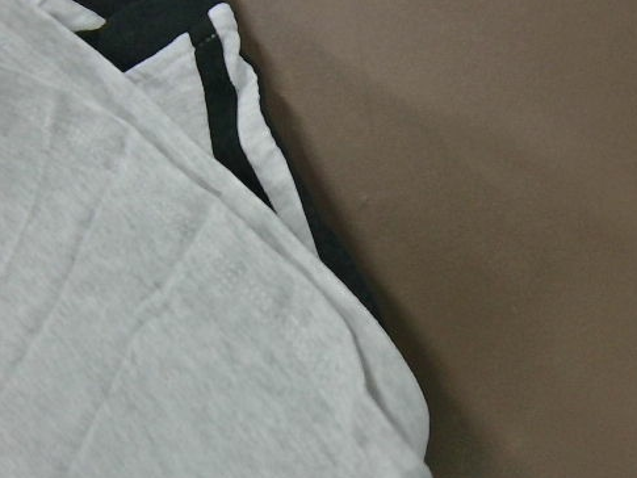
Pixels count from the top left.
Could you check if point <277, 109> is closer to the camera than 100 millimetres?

No

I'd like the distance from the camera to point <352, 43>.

Roughly 202 millimetres

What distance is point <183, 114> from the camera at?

Roughly 218 millimetres

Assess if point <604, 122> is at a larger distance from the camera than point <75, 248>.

No

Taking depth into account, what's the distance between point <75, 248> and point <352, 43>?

Roughly 124 millimetres

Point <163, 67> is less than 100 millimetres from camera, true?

No

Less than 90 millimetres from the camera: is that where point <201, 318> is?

No

